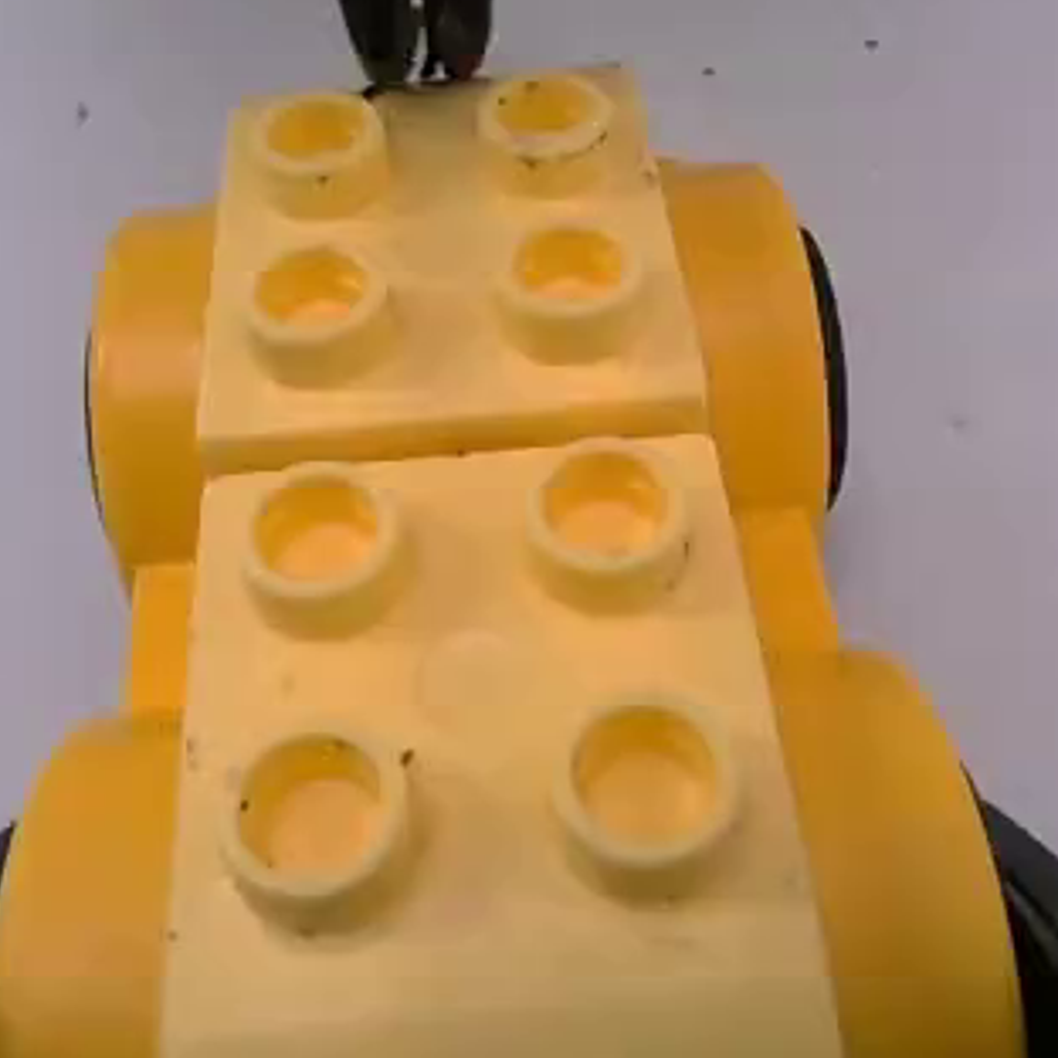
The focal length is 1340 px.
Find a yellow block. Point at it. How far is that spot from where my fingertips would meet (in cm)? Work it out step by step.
Where the fingertips would meet: at (526, 883), depth ≈ 9.5 cm
Yellow block: at (493, 941), depth ≈ 6.8 cm
Forward = object depth - fingertip depth = 6.8 - 9.5 = -2.7 cm
Right of the fingertips ≈ -0.2 cm
Down from the fingertips ≈ -0.7 cm
Straight-line distance = √(forward² + right² + down²) = √((-2.7)² + (-0.2)² + (-0.7)²) = 2.8 cm
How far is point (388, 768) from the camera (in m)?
0.071
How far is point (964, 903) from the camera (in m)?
0.072
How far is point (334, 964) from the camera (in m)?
0.068
